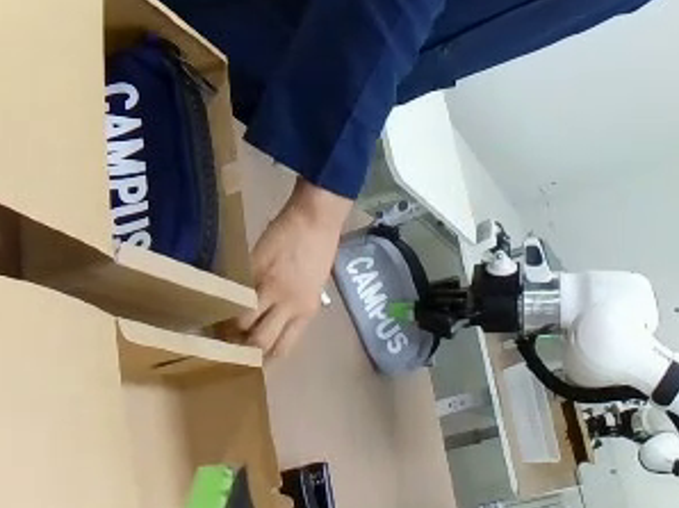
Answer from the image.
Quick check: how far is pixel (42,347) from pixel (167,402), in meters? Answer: 0.255 meters.
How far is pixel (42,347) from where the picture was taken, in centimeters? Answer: 40.9 centimeters.
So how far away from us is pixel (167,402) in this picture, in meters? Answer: 0.653 meters.
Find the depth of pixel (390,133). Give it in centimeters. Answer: 159.6 centimeters.
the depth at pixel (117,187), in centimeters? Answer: 61.1 centimeters.
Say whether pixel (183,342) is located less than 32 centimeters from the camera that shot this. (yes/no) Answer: No.
